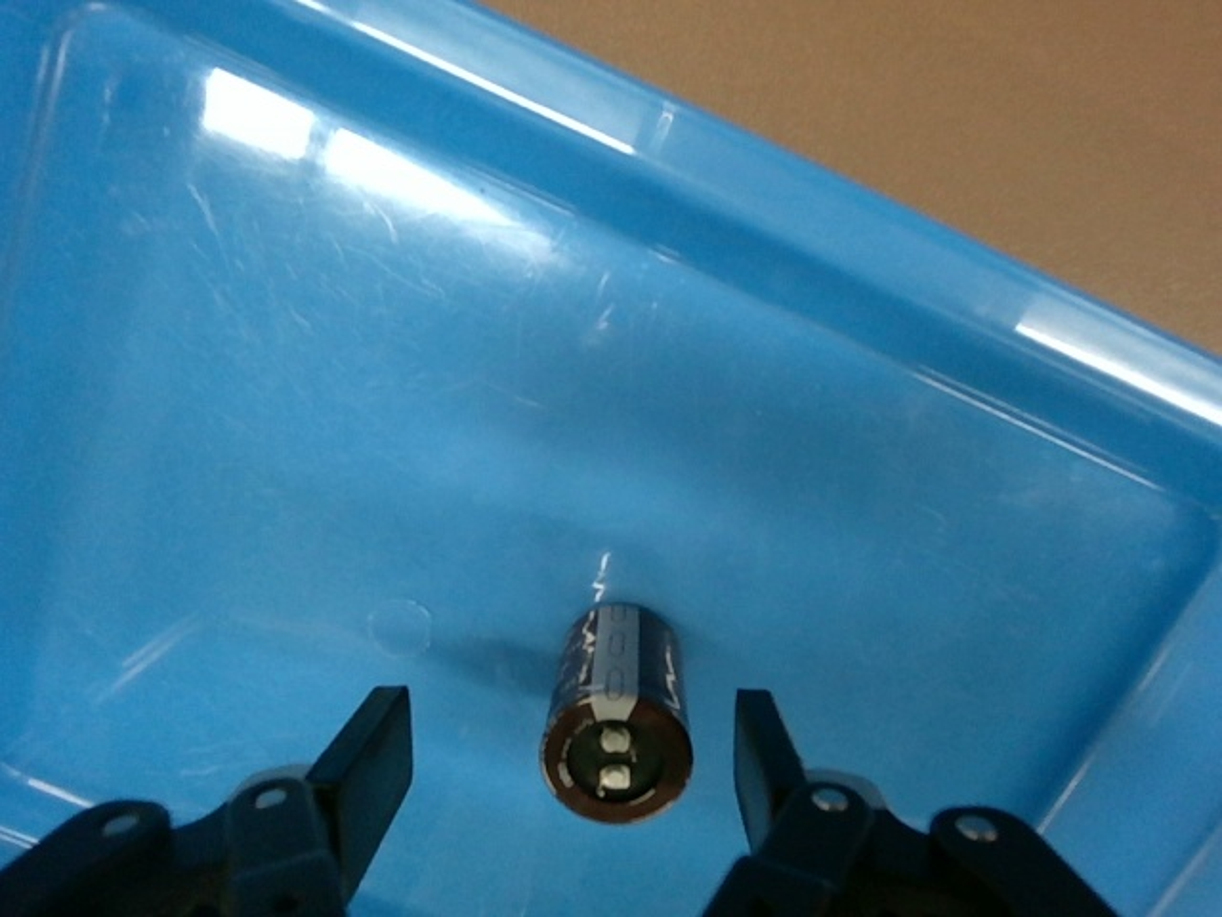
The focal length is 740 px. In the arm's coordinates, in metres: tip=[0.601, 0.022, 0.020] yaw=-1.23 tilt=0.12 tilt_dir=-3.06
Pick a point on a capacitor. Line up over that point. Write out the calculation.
Capacitor: pixel (615, 709)
Spot straight below the gripper: (570, 746)
Offset right in the picture ≈ 0.011 m
Offset up in the picture ≈ 0.019 m
Picture right, in the arm's axes = (cos(yaw), sin(yaw)) = (cos(-1.23), sin(-1.23)) = (0.334, -0.942)
Picture up, in the arm's axes = (-sin(yaw), cos(yaw)) = (0.942, 0.334)
Move = offset right × picture right + offset up × picture up = 0.011 × (0.334, -0.942) + 0.019 × (0.942, 0.334) = (0.022, -0.004) m
Target = tip + move = (0.601, 0.022) + (0.022, -0.004) = (0.623, 0.018) m
Length of the move = √(0.022² + (-0.004)²) = 0.022 m
Lined up before the move (within 0.02 m)? 0.022 ≥ 0.02, so no
